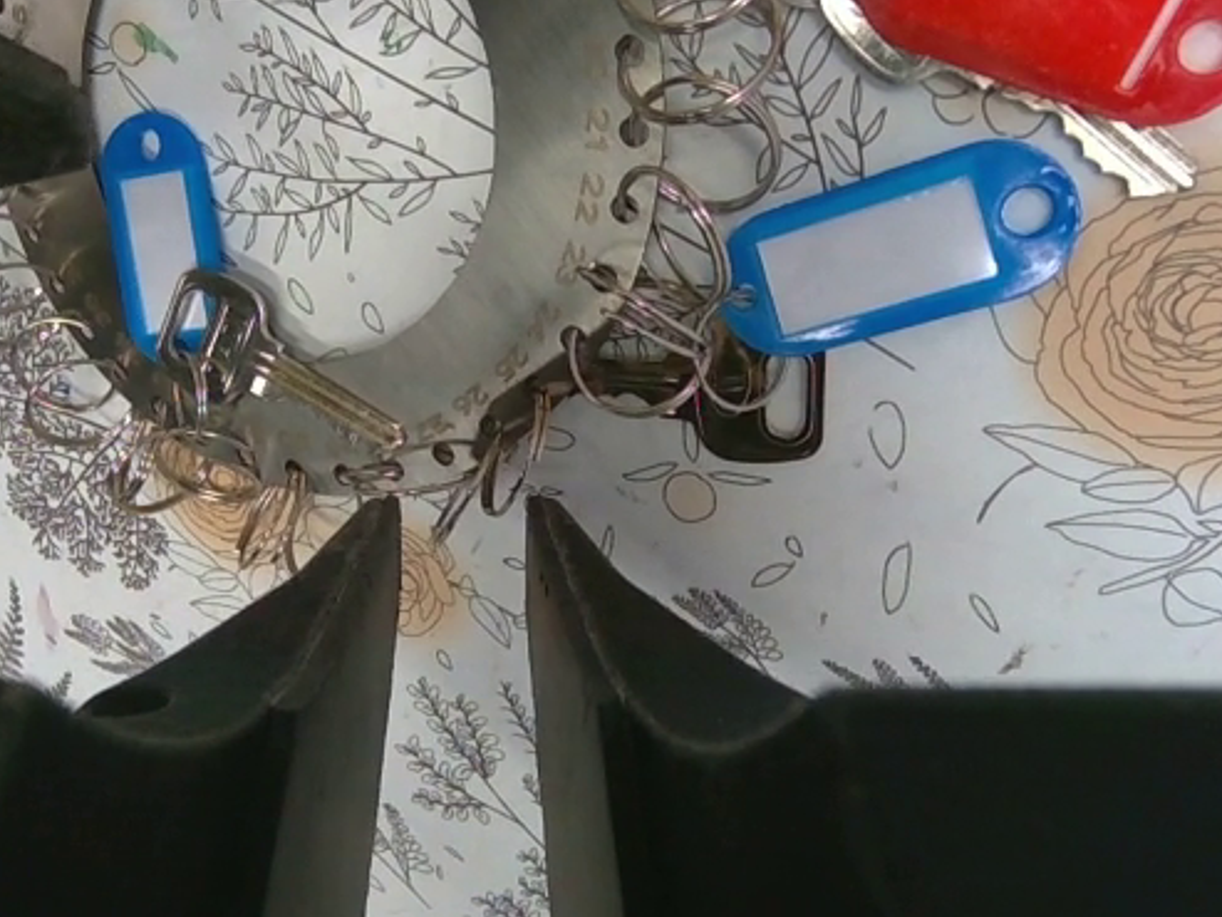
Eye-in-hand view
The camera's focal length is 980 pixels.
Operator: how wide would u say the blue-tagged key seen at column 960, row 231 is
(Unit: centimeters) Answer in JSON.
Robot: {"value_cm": 2.2}
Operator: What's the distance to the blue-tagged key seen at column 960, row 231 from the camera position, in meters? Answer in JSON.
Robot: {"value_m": 0.135}
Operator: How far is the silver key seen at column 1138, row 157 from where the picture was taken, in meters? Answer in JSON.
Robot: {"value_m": 0.125}
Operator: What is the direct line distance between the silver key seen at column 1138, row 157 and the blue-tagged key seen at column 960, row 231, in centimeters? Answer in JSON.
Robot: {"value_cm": 2.2}
